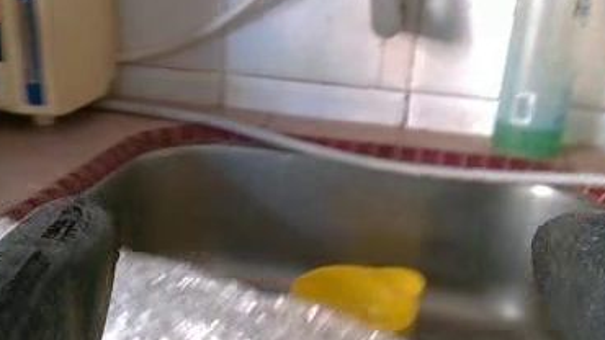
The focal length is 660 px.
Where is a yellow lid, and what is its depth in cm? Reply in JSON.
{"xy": [360, 296], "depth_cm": 54.8}
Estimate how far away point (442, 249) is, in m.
0.586
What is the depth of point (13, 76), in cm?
55.4
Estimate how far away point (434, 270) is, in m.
0.595
